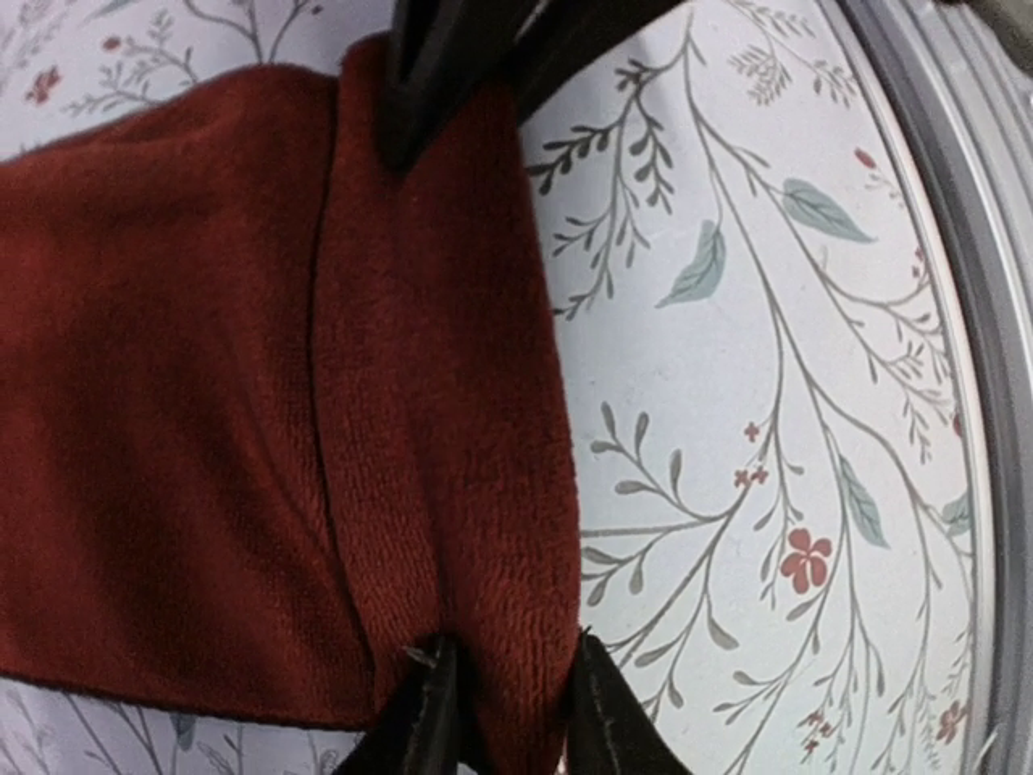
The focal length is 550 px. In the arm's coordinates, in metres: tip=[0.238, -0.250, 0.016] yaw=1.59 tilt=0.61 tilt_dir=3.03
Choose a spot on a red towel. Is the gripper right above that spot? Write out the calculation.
Red towel: at (284, 435)
Where the gripper would land: (513, 658)
Error right in the image ≈ -0.042 m
Error up in the image ≈ 0.042 m
Image right, in the arm's axes = (cos(yaw), sin(yaw)) = (cos(1.59), sin(1.59)) = (-0.019, 1.000)
Image up, in the arm's axes = (-sin(yaw), cos(yaw)) = (-1.000, -0.019)
Move = error right × image right + error up × image up = -0.042 × (-0.019, 1.000) + 0.042 × (-1.000, -0.019) = (-0.041, -0.043) m
Target = tip + move = (0.238, -0.250) + (-0.041, -0.043) = (0.197, -0.293) m
Length of the move = √((-0.041)² + (-0.043)²) = 0.059 m
Lined up (within 0.02 m)? 0.059 ≥ 0.02, so no
